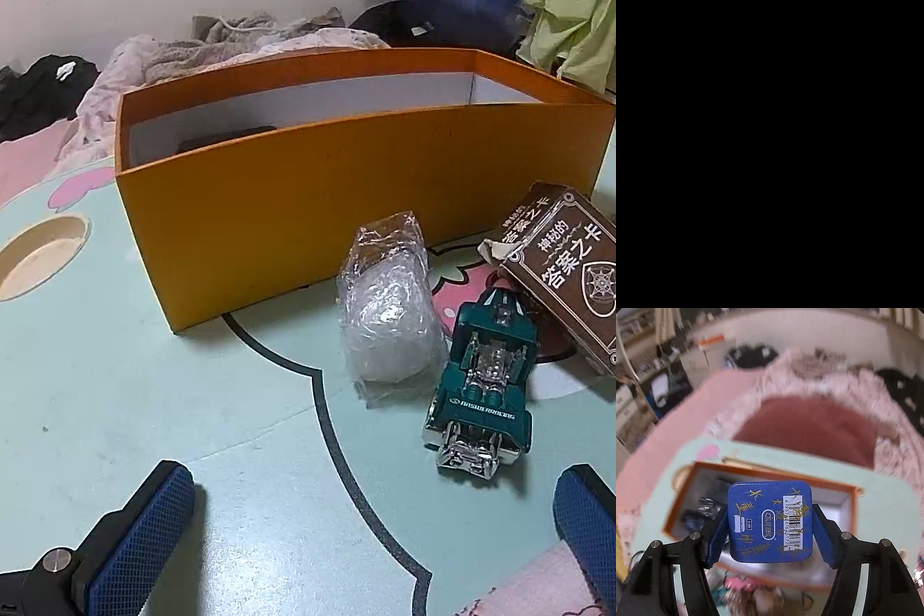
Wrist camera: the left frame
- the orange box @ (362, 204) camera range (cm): 15.7
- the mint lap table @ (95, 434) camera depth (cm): 13.4
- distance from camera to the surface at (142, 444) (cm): 13.0
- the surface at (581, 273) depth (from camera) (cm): 12.6
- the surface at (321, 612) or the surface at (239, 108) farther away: surface at (239, 108)
